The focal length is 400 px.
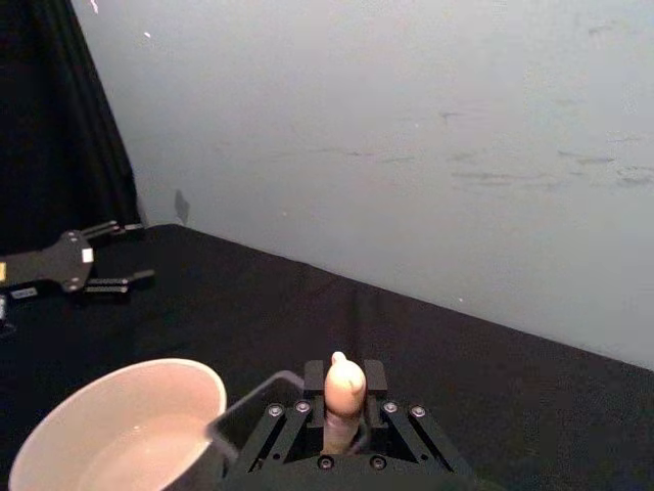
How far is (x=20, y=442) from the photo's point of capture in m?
0.35

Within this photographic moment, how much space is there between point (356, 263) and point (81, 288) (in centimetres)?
32.7

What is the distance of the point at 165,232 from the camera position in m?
0.84

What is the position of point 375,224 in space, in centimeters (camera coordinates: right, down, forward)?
(6.4, -2.7, 50.5)

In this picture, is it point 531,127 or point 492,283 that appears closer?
point 531,127

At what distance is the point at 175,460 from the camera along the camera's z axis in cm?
30.0

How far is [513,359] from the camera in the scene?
1.236ft

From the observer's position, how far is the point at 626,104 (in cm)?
29.6

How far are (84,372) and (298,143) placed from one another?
14.65 inches

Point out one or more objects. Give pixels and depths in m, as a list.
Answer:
- cup (113, 419): 0.308 m

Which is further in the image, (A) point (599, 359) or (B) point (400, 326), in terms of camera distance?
(B) point (400, 326)

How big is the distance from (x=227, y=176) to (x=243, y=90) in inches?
6.34

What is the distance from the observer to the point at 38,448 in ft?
0.86

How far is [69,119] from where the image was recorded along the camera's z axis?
0.86m

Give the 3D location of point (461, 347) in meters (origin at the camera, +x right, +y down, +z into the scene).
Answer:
(0.137, 0.102, 0.402)

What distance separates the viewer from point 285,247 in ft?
2.13

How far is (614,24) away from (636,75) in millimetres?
39
